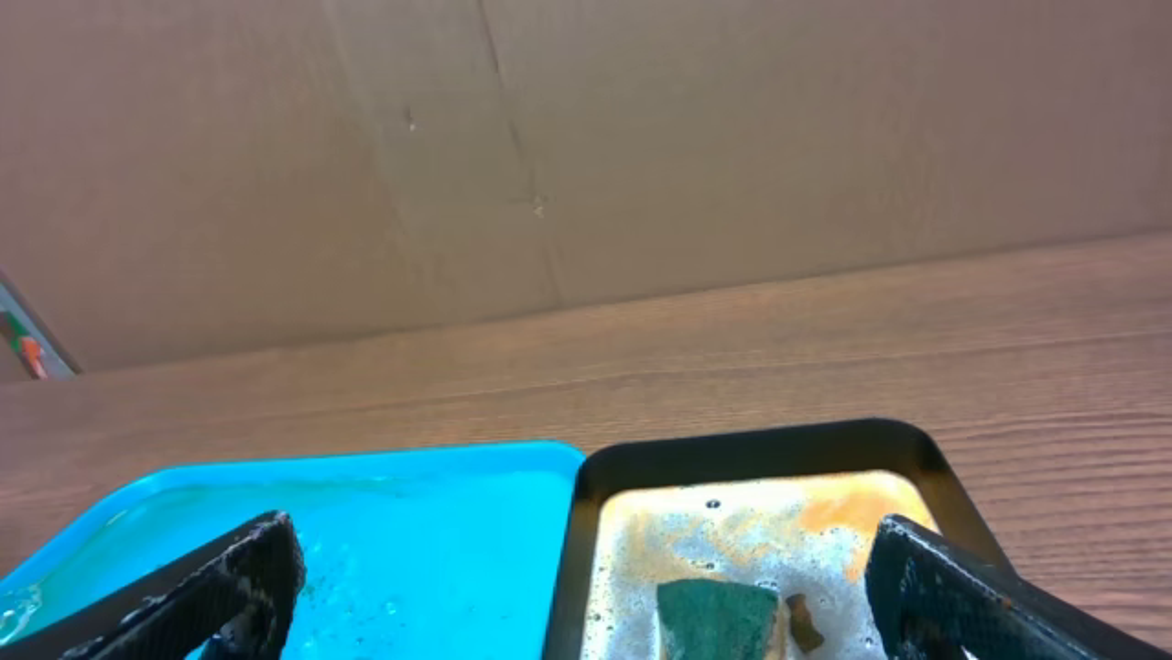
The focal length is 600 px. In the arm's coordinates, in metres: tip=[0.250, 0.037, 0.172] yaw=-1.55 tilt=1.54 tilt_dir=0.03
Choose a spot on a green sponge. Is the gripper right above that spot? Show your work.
Green sponge: pixel (720, 620)
Going straight down, the gripper lands: below the image
Gap right in the image ≈ 0.025 m
Gap up in the image ≈ 0.099 m
Image right, in the arm's axes = (cos(yaw), sin(yaw)) = (cos(-1.55), sin(-1.55)) = (0.021, -1.000)
Image up, in the arm's axes = (-sin(yaw), cos(yaw)) = (1.000, 0.021)
Move = gap right · image right + gap up · image up = 0.025 · (0.021, -1.000) + 0.099 · (1.000, 0.021) = (0.100, -0.023) m
Goal = tip + move = (0.250, 0.037) + (0.100, -0.023) = (0.350, 0.014) m
Distance to move = √(0.100² + (-0.023)²) = 0.103 m
Lined up (within 0.02 m)? 0.103 ≥ 0.02, so no
